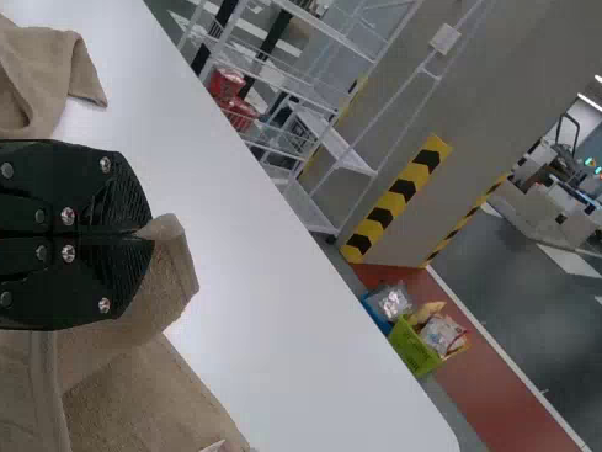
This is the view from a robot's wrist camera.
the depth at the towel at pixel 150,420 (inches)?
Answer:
About 12 in.
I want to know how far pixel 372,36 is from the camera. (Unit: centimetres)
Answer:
About 249 cm.
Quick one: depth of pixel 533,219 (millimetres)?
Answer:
About 6442 mm.
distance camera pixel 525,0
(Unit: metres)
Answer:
About 2.06 m.
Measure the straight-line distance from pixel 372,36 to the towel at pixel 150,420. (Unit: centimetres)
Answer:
About 249 cm.
